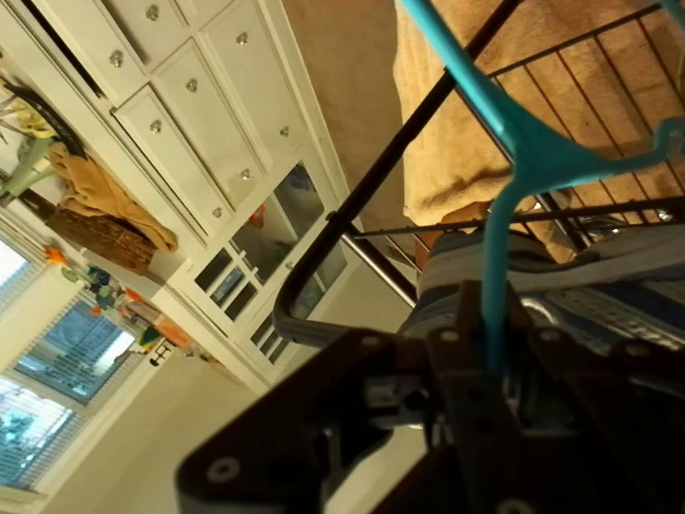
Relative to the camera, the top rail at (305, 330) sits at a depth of 28.9 cm.
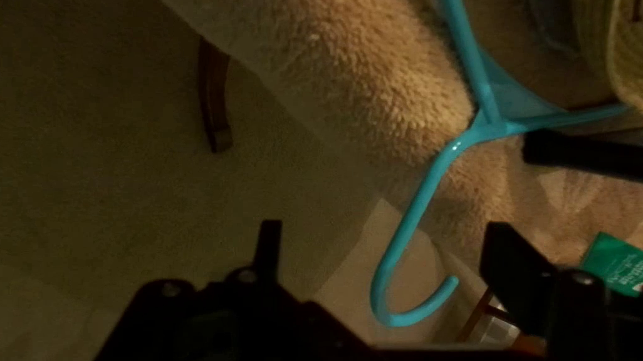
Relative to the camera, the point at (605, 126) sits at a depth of 22.7 cm.
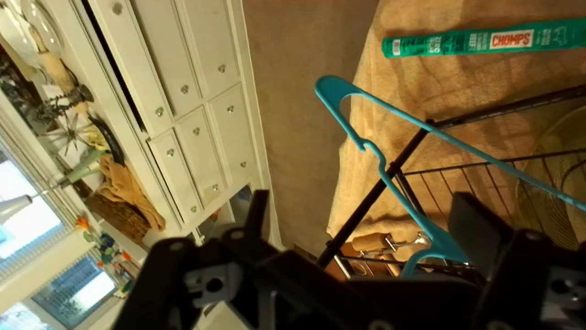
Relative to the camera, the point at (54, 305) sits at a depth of 209.8 cm.
